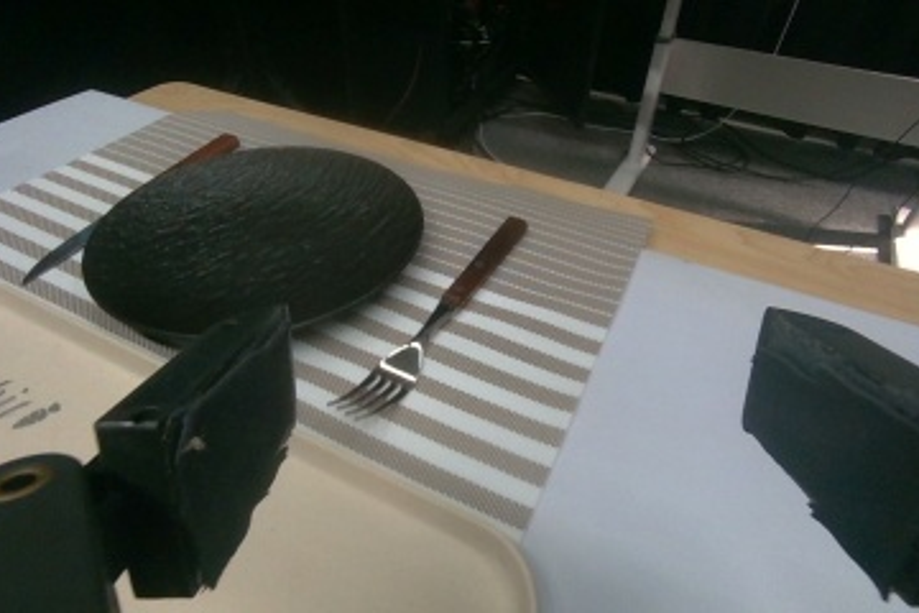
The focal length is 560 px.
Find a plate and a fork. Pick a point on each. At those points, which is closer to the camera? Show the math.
Plate: at (279, 223), depth ≈ 38.6 cm
Fork: at (391, 379), depth ≈ 29.5 cm
Compare the depths: 29.5 < 38.6
Closer to the camera: fork
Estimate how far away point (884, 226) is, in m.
1.548
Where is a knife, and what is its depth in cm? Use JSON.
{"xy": [223, 146], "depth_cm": 46.5}
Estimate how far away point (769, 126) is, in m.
1.928
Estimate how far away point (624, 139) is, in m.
1.904
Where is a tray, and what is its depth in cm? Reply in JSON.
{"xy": [358, 545], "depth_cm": 22.8}
